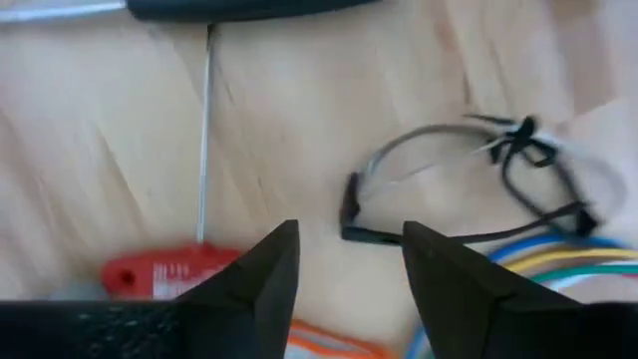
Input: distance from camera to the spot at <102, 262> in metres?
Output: roughly 0.142m
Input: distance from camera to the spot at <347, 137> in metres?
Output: roughly 0.155m
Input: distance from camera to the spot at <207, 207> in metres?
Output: roughly 0.147m
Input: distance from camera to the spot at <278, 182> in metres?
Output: roughly 0.152m
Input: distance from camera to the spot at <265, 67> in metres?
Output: roughly 0.145m
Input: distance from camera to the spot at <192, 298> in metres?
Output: roughly 0.057m
